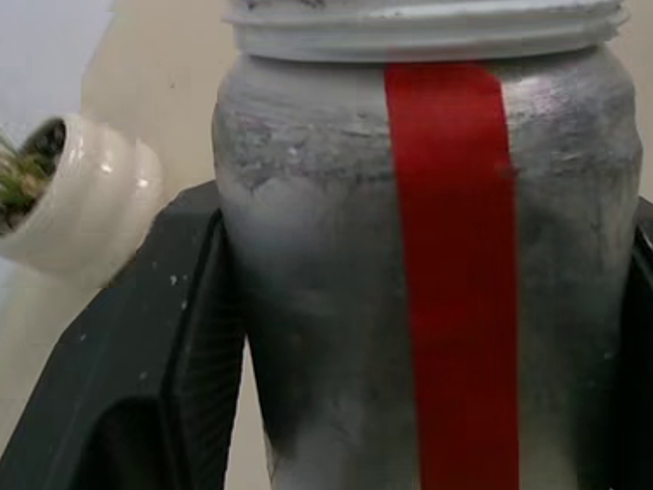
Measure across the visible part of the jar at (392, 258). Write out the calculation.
True span: about 4.1 cm
Endpoints: (235, 258), (628, 258)
Span in pixels = 628 - 235 = 393 px
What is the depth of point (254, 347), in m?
0.079
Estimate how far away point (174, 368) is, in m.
0.061
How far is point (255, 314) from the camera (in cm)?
7.5
